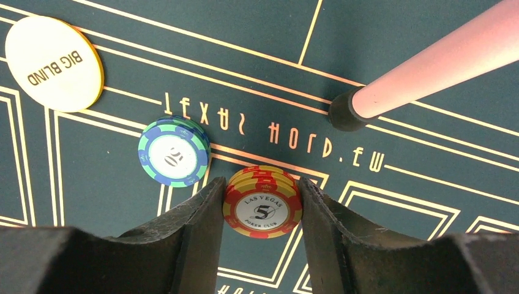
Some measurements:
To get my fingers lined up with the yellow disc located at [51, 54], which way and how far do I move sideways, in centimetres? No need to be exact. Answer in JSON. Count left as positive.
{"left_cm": 11}
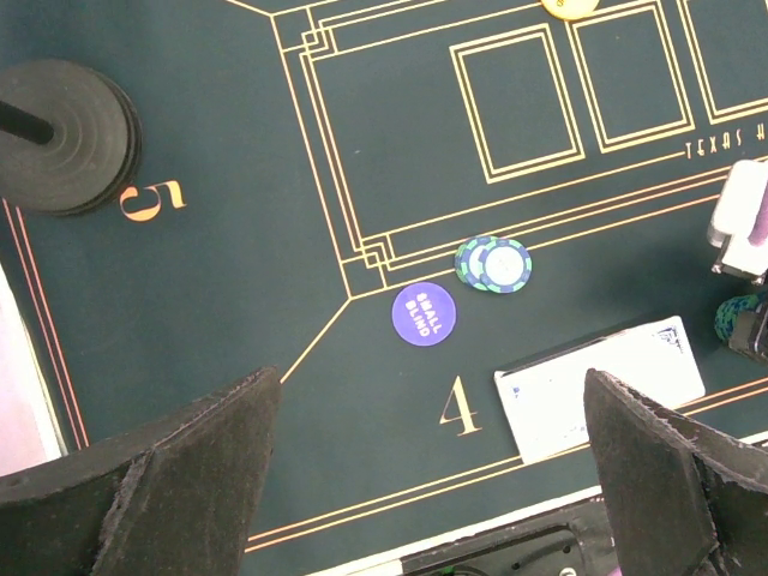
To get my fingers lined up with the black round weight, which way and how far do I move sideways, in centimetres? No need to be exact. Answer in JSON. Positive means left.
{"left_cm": 27}
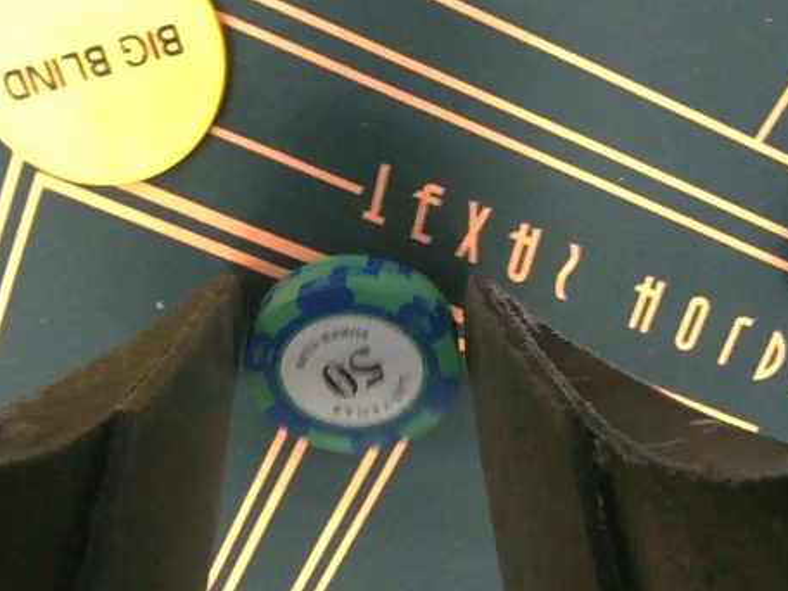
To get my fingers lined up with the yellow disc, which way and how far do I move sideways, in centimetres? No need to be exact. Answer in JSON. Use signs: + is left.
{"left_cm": 5}
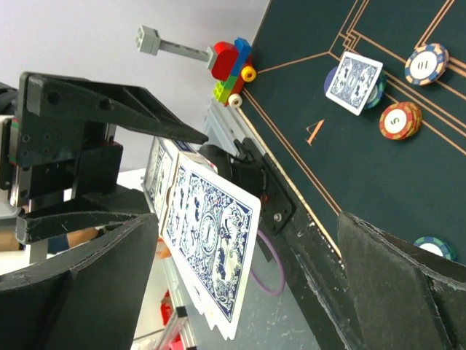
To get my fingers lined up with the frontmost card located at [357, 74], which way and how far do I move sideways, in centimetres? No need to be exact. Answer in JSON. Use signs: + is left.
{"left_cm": -14}
